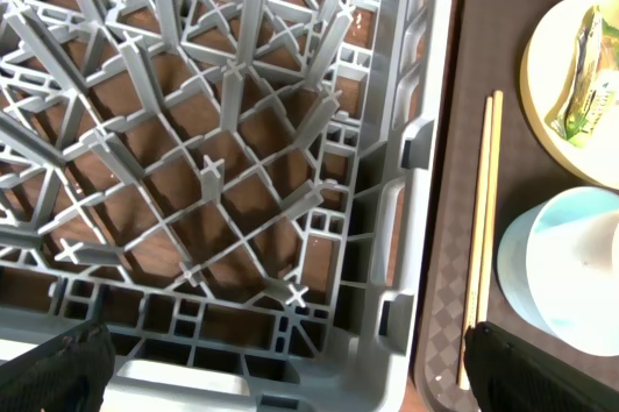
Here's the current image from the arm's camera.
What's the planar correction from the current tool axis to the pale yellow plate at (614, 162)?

296 millimeters to the right, then 37 millimeters down

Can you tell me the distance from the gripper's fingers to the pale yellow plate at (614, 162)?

390 millimeters

